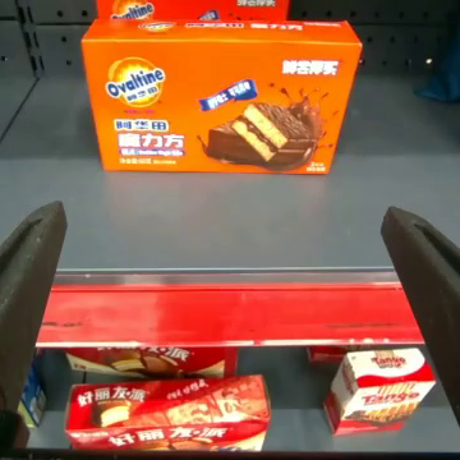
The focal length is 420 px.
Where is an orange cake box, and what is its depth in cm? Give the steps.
Pixel: (220, 95)
Endpoints: (89, 95), (347, 98)
Span in pixels = sqrt((347 - 89)**2 + (98 - 95)**2) = 258 px
Actual span ~ 17.7 cm
Depth = focal length * actual span / span in pixels = 420 * 17.7 / 258 = 28.8 cm
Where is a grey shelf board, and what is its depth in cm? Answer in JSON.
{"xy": [155, 222], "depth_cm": 28.5}
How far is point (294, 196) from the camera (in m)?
0.31
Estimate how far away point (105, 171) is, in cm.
32.7
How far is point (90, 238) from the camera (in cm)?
27.4
